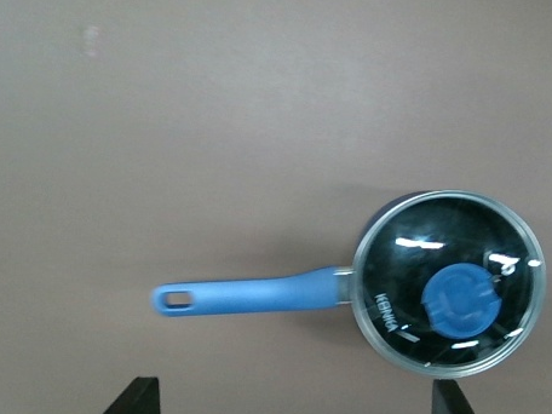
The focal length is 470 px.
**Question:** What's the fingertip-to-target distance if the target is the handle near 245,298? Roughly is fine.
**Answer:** 26 centimeters

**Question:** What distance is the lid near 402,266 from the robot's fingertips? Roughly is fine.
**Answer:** 26 centimeters

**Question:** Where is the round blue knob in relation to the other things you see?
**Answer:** The blue knob is on top of the clear lid covering the pan.

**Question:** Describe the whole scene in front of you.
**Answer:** A small saucepan with a blue handle sits on a plain grey-brown surface, covered by a clear lid with a metal rim and a blue knob. The pan is toward the right, with its handle pointing left, and the rest of the surface is mostly bare. The dark tips of my gripper show at the bottom edge.

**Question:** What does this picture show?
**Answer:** It shows a lidded saucepan with a long blue handle, seen from above on a plain grey-brown surface.

